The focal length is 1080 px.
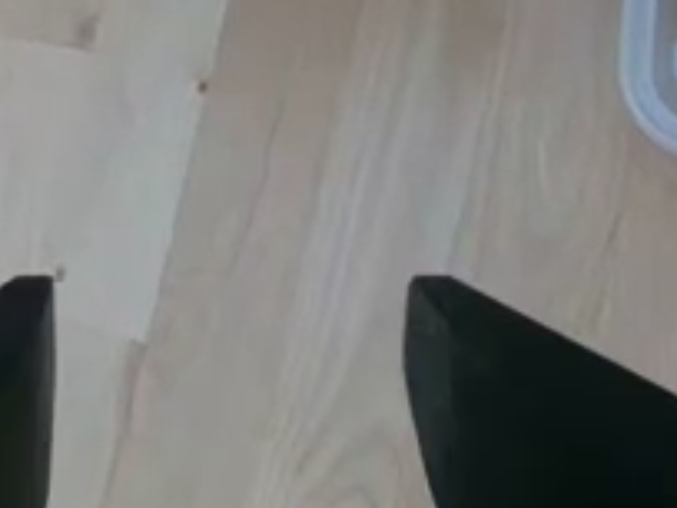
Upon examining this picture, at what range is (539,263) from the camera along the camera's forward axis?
360 mm

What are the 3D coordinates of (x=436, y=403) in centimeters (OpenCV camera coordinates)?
(0.8, 1.3, 10.2)

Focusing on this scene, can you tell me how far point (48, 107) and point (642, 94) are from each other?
0.202 m

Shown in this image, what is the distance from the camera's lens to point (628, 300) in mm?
356

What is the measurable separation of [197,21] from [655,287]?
17.4 centimetres

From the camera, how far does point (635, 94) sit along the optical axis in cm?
33.6

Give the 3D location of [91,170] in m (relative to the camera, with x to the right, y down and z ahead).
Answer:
(-0.090, -0.030, 0.382)

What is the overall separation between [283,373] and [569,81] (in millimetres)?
133

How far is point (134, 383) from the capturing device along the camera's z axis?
1.233 ft

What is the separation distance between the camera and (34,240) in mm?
384

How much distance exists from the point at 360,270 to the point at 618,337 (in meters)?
0.081

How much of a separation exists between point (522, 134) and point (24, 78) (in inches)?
7.05

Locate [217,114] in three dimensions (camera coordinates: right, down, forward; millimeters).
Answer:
(-43, -49, 377)

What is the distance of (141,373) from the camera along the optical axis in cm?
37.6

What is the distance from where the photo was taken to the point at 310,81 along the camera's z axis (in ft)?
1.223

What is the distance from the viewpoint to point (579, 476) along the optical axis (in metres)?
0.079

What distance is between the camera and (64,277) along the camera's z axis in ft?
1.251
